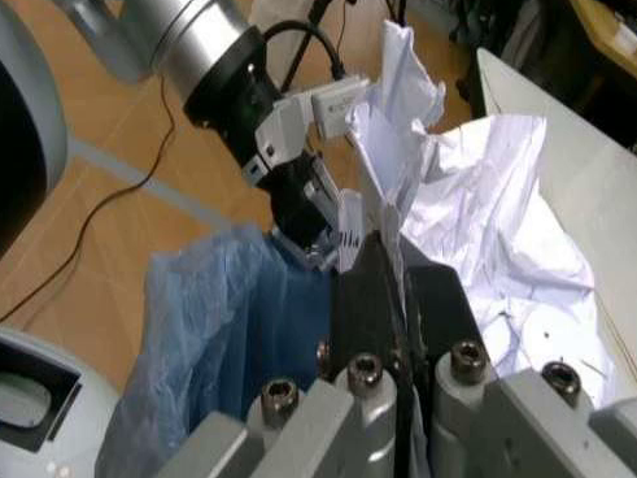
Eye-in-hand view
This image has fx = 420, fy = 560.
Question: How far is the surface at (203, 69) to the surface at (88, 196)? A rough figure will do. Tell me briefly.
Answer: I get 1.0 metres.

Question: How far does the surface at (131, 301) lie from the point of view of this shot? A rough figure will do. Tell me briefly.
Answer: Around 1.0 metres.

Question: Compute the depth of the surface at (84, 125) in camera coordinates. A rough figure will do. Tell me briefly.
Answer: The surface at (84, 125) sits about 1.3 metres away.

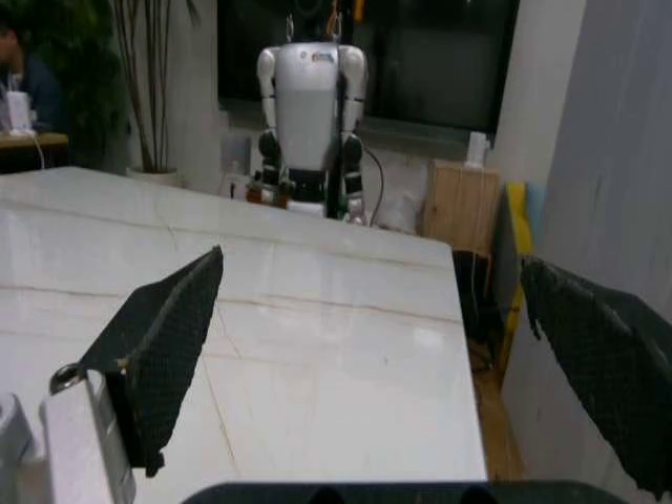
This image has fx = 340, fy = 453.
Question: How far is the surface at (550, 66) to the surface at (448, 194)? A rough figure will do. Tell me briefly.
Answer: I get 0.8 metres.

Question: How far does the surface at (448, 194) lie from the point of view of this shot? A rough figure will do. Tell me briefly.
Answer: Around 2.1 metres.

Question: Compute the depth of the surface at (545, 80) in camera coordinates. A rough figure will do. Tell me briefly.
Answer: The surface at (545, 80) sits about 2.0 metres away.

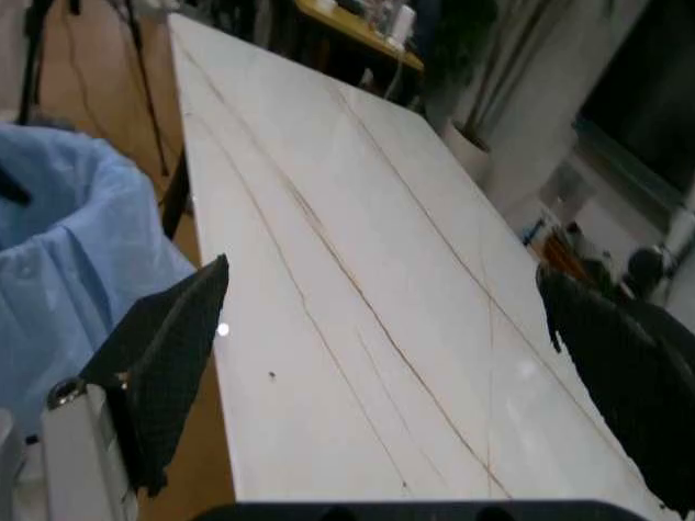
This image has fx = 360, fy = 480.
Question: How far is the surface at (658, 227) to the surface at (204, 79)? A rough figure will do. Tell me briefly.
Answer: I get 2.3 metres.

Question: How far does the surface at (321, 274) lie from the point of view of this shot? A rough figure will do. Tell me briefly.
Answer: Around 0.5 metres.

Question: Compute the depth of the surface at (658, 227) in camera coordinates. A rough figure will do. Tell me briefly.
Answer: The surface at (658, 227) sits about 1.9 metres away.

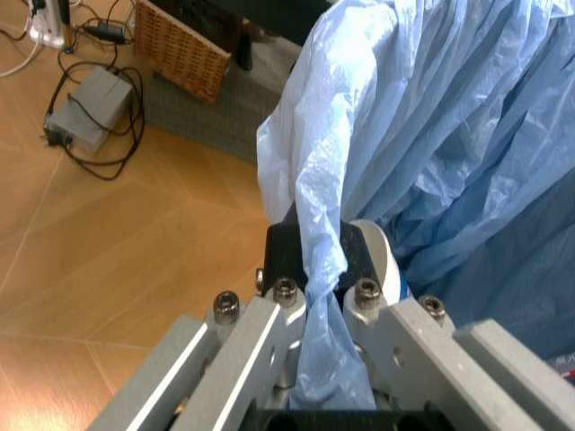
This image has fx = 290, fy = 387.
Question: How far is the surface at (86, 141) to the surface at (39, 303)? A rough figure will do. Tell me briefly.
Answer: I get 0.4 metres.

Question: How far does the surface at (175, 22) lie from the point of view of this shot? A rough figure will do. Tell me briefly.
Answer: Around 0.9 metres.

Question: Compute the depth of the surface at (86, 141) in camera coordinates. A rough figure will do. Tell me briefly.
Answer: The surface at (86, 141) sits about 0.9 metres away.

